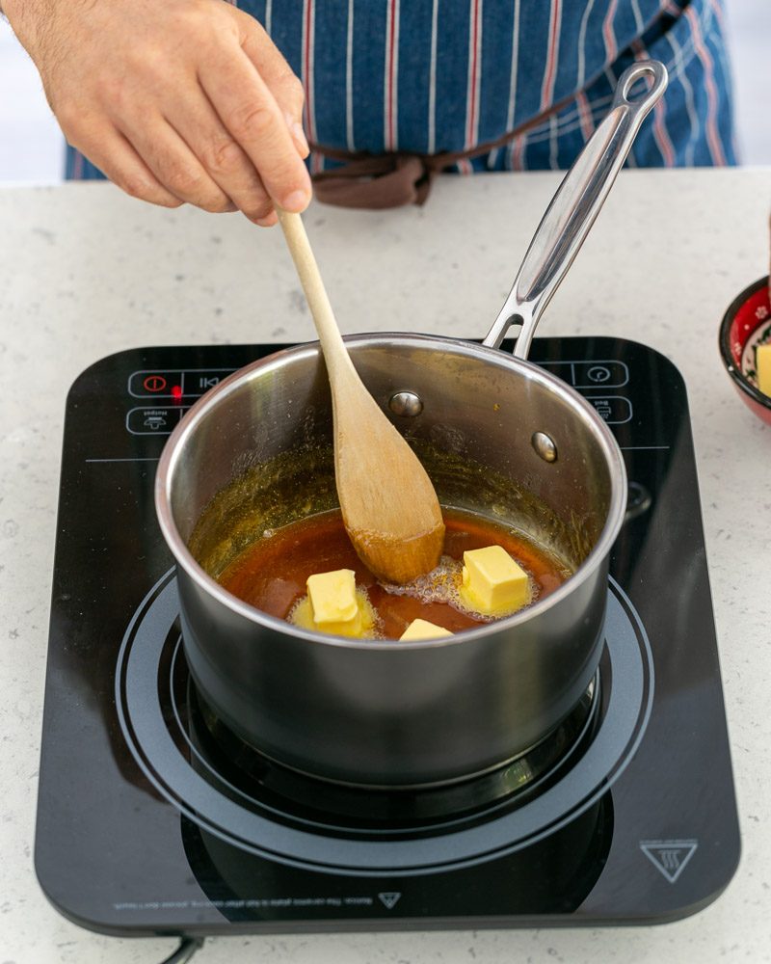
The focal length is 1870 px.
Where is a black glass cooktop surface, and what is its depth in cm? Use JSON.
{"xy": [339, 843], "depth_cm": 69.4}
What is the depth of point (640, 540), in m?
0.800
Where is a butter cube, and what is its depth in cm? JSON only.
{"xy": [492, 581], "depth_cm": 75.5}
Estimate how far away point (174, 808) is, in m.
0.706
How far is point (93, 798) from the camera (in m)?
0.706
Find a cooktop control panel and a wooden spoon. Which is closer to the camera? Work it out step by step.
Cooktop control panel: at (191, 385), depth ≈ 87.5 cm
Wooden spoon: at (368, 451), depth ≈ 77.3 cm
Comparison: 77.3 < 87.5
Answer: wooden spoon
